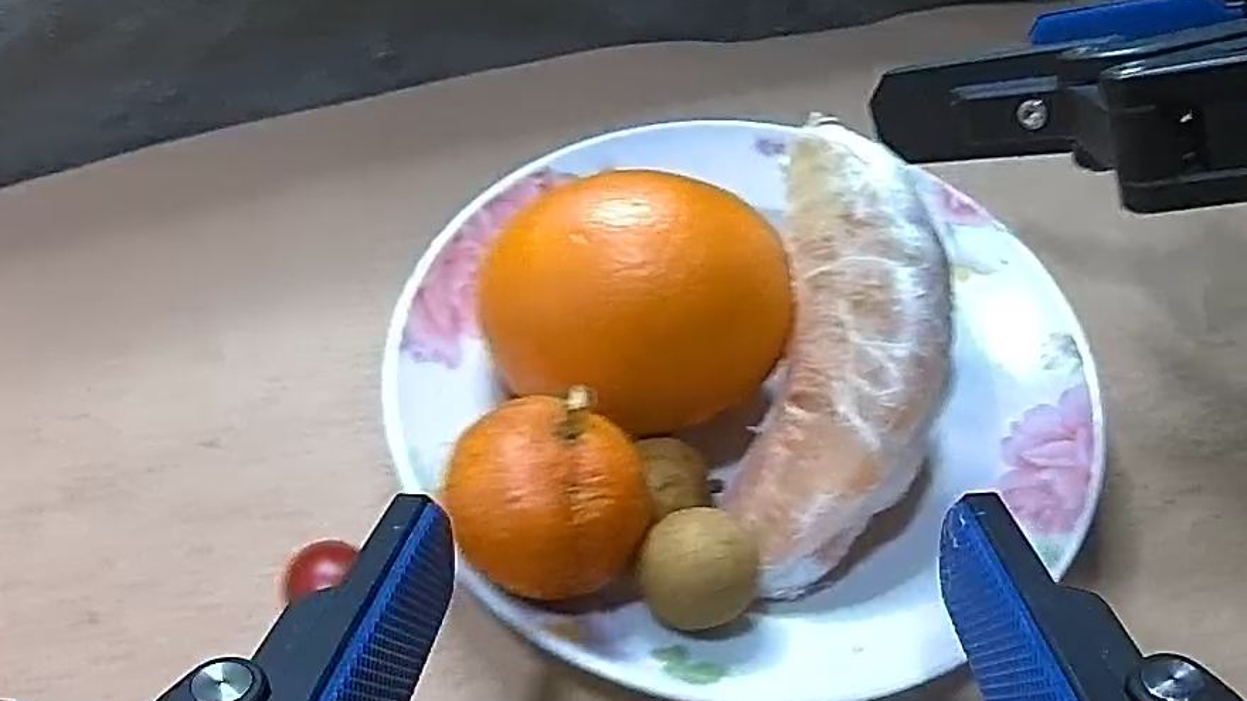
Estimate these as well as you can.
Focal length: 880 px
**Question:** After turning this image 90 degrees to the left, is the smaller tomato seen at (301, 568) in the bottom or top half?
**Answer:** bottom

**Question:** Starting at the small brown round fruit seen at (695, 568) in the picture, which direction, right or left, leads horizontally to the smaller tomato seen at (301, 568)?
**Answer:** left

